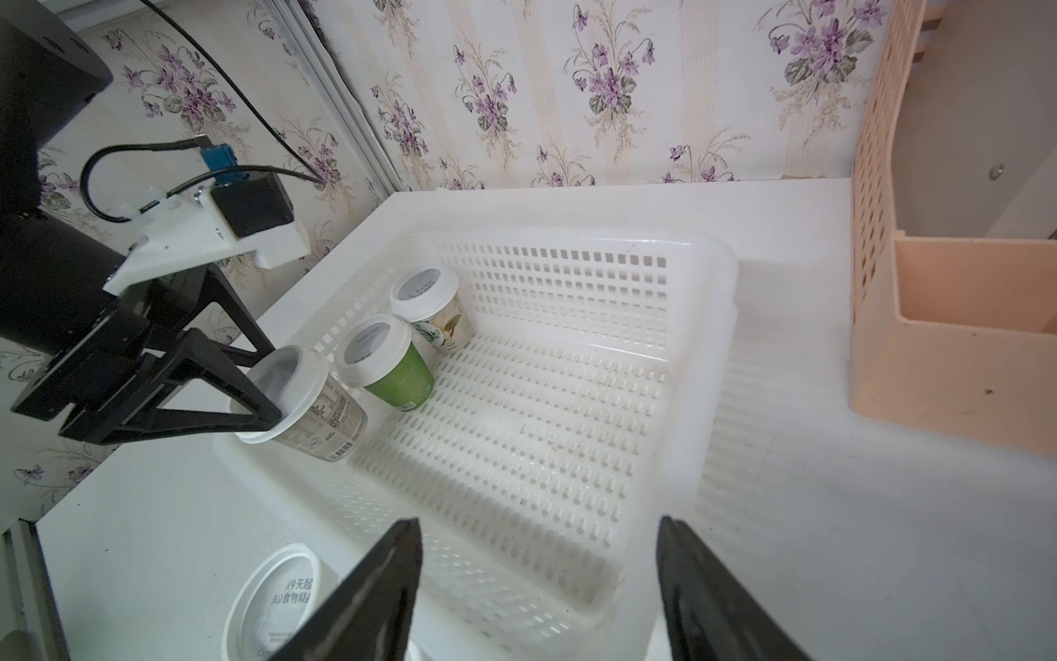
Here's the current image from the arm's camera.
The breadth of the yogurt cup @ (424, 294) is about 0.06 m.
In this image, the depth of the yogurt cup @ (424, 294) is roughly 0.37 m.
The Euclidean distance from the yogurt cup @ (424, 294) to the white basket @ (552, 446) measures 0.18 m.
